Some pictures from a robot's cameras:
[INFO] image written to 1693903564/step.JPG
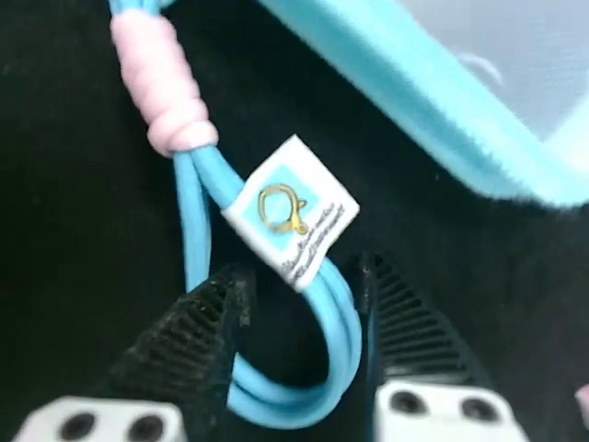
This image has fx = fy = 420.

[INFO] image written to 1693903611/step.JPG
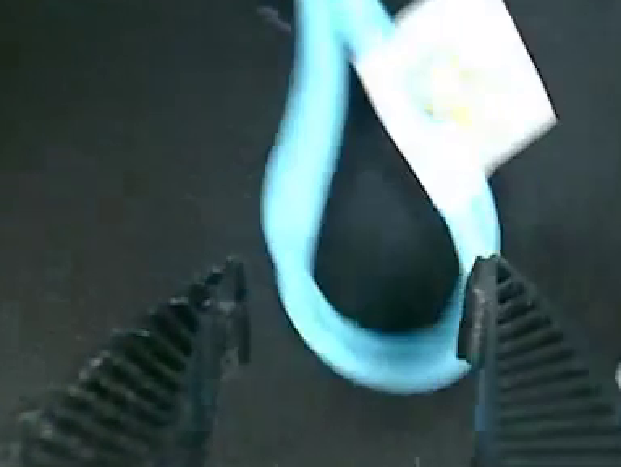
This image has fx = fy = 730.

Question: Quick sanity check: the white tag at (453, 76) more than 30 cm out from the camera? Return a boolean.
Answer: False

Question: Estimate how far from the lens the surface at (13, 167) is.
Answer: 15.4 cm.

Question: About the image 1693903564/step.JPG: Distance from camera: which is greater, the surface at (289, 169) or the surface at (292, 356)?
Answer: The surface at (292, 356).

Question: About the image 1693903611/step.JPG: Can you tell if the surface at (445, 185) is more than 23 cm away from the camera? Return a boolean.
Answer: False

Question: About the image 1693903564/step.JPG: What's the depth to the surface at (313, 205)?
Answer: 11.9 cm.

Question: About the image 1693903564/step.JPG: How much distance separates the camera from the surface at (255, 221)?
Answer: 11.5 cm.

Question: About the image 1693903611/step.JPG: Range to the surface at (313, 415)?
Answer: 18.3 cm.

